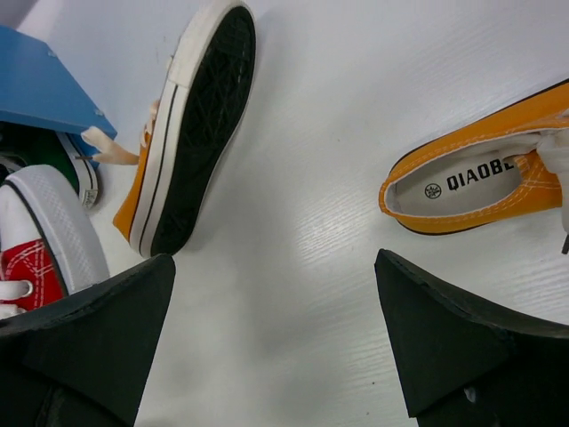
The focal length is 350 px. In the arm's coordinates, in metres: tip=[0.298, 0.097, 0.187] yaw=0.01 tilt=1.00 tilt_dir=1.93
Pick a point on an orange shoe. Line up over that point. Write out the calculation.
Orange shoe: pixel (496, 169)
Going straight down, the gripper lands at: (369, 245)
Error right in the picture: about 0.092 m
Error up in the picture: about 0.052 m
Picture right, in the arm's axes = (cos(yaw), sin(yaw)) = (cos(0.01), sin(0.01)) = (1.000, 0.010)
Picture up, in the arm's axes = (-sin(yaw), cos(yaw)) = (-0.010, 1.000)
Move = error right * picture right + error up * picture up = 0.092 * (1.000, 0.010) + 0.052 * (-0.010, 1.000) = (0.091, 0.053) m
Target = tip + move = (0.298, 0.097) + (0.091, 0.053) = (0.389, 0.150) m
Distance to move = sqrt(0.091^2 + 0.053^2) = 0.105 m
Lined up before moving (within 0.02 m)? 0.105 >= 0.02, so no
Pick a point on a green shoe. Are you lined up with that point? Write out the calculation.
Green shoe: pixel (27, 146)
Going straight down, the gripper lands at: (369, 245)
Error right in the picture: about -0.367 m
Error up in the picture: about 0.111 m
Picture right, in the arm's axes = (cos(yaw), sin(yaw)) = (cos(0.01), sin(0.01)) = (1.000, 0.010)
Picture up, in the arm's axes = (-sin(yaw), cos(yaw)) = (-0.010, 1.000)
Move = error right * picture right + error up * picture up = -0.367 * (1.000, 0.010) + 0.111 * (-0.010, 1.000) = (-0.368, 0.107) m
Target = tip + move = (0.298, 0.097) + (-0.368, 0.107) = (-0.070, 0.204) m
Distance to move = sqrt((-0.368)^2 + 0.107^2) = 0.383 m
Lined up (within 0.02 m)? 0.383 >= 0.02, so no
